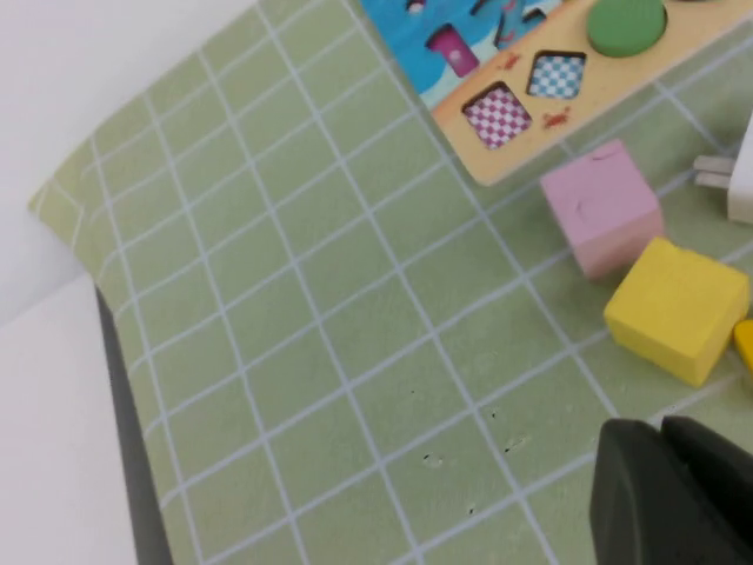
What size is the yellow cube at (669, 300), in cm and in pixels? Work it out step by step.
Real size ≈ 4.4 cm
Endpoints: (626, 275), (729, 337)
Apparent size = √((729 − 626)² + (337 − 275)²) = 120 px
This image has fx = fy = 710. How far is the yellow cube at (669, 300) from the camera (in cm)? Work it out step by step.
Depth = focal length × real size / apparent size = 710 × 4.4 / 120 = 26.0 cm
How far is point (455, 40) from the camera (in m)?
0.396
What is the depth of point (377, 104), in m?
0.411
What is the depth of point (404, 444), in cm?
32.1
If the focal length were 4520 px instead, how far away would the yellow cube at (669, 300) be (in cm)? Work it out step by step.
Depth = focal length × real size / apparent size = 4520 × 4.4 / 120 = 165.7 cm
